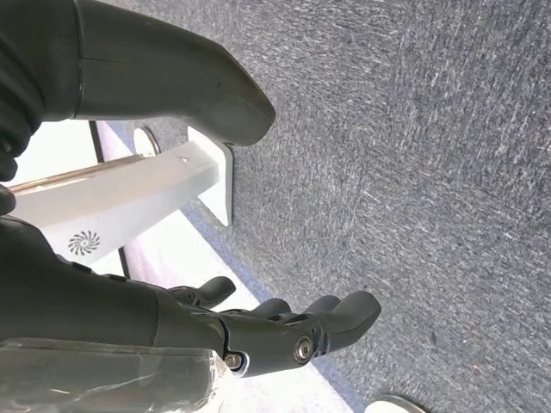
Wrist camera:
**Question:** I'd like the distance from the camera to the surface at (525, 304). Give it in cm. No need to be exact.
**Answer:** About 56 cm.

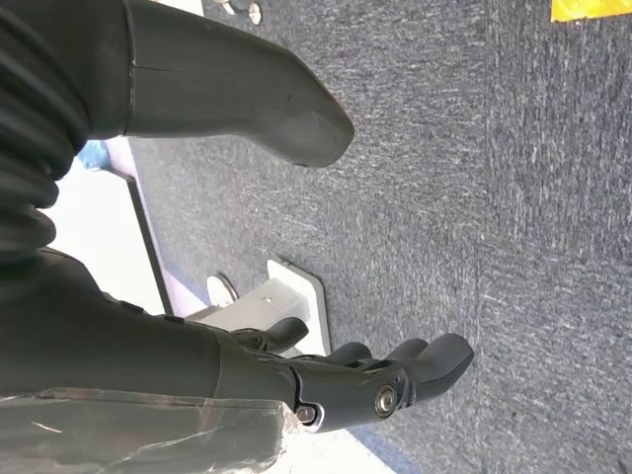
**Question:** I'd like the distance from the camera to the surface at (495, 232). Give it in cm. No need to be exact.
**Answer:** About 64 cm.

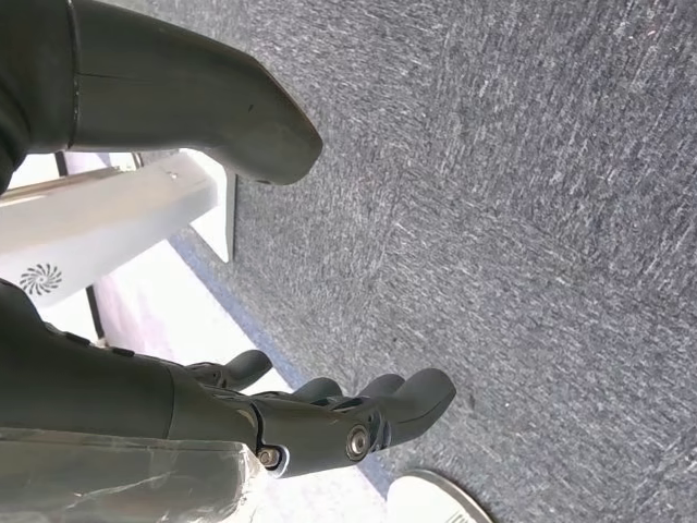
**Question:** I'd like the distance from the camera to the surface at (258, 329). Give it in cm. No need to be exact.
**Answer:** About 128 cm.

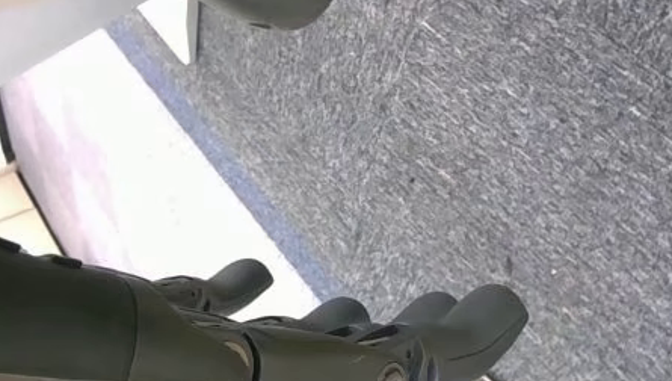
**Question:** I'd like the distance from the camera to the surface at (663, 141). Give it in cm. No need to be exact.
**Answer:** About 59 cm.

